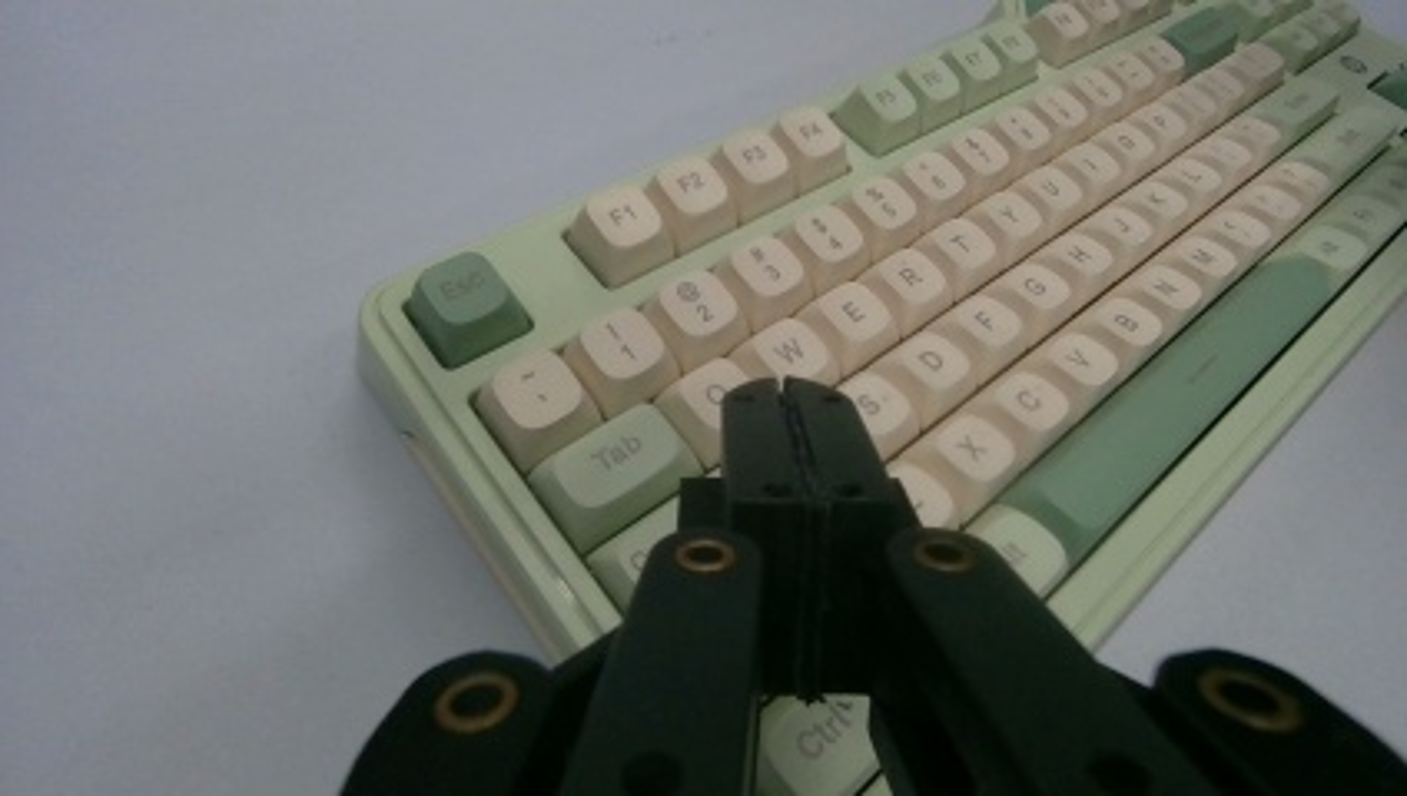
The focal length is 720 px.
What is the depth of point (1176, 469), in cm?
14.8
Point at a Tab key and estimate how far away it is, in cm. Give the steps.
Location: (612, 459)
Opposite edges: (551, 517), (675, 432)
Span in the image = √((675 − 551)² + (517 − 432)²) = 150 px
True span ≈ 2.6 cm
Depth = focal length × true span ÷ span in the image = 720 × 2.6 ÷ 150 = 12.5 cm
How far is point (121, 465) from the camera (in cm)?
15.3
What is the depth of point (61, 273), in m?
0.182
